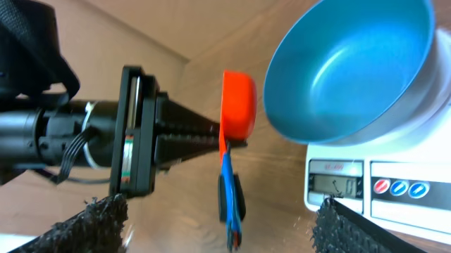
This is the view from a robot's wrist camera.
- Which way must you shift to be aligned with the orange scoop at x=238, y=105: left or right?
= right
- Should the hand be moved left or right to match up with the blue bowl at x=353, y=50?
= right
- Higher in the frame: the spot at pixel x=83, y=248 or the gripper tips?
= The gripper tips
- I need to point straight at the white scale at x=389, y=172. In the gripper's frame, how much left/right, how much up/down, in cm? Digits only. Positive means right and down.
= (16.0, 6.2)
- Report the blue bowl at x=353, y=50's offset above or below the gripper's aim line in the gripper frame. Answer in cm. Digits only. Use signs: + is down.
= -4.1
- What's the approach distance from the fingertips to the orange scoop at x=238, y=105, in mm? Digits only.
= 98
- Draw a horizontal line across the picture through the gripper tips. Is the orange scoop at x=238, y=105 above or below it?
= Above
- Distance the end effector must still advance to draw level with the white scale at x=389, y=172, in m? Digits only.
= 0.110
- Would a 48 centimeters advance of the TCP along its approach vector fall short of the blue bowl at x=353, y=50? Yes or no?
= No
